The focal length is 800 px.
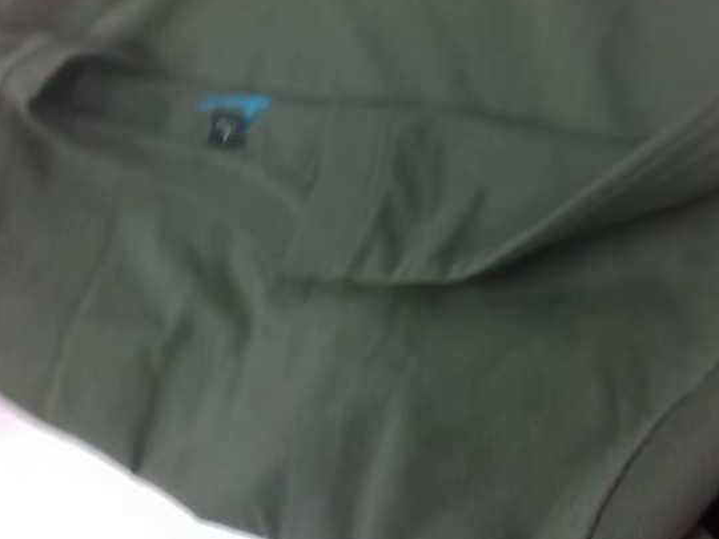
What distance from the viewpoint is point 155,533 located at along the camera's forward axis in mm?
309

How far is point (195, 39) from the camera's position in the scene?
1.204 ft

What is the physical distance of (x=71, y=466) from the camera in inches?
13.34

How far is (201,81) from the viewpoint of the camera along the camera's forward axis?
0.360 m

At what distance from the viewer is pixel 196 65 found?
36.4cm
